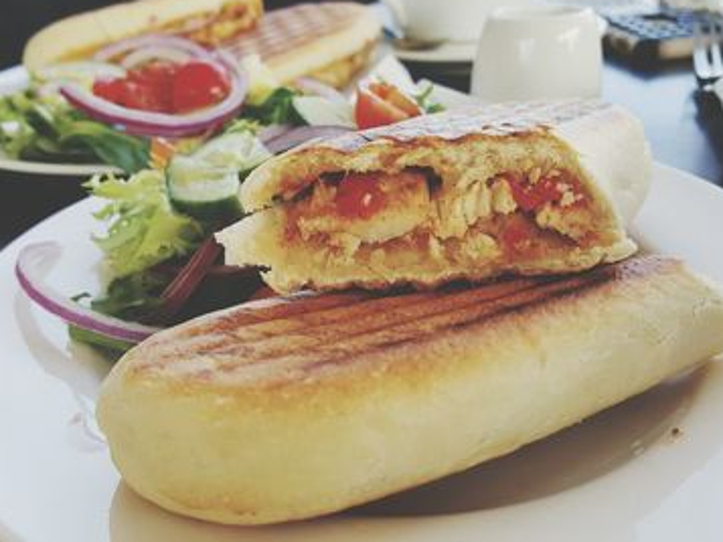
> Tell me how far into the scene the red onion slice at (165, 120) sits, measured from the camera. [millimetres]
571 mm
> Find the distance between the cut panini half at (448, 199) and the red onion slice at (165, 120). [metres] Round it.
0.20 m
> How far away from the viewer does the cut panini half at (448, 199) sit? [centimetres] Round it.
41 cm
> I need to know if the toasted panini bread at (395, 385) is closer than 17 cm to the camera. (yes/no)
no
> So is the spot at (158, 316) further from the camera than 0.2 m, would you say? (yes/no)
yes
